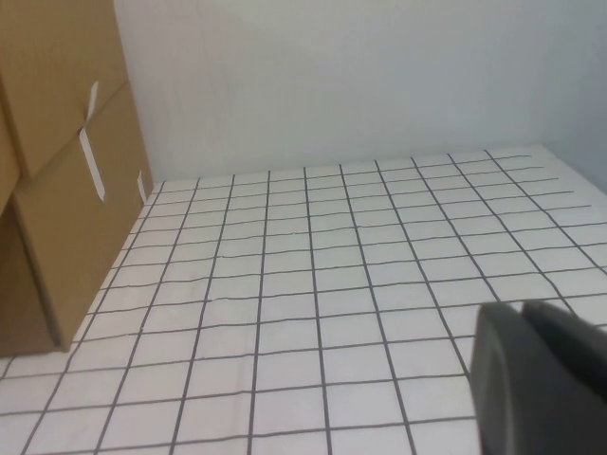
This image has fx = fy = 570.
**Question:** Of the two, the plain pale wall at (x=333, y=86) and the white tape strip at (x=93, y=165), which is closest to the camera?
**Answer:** Should be the white tape strip.

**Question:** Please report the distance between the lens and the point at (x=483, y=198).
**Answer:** About 625 mm.

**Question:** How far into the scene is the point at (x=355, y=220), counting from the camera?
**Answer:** Somewhere near 609 mm.

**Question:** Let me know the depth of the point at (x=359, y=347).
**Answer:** Approximately 416 mm.

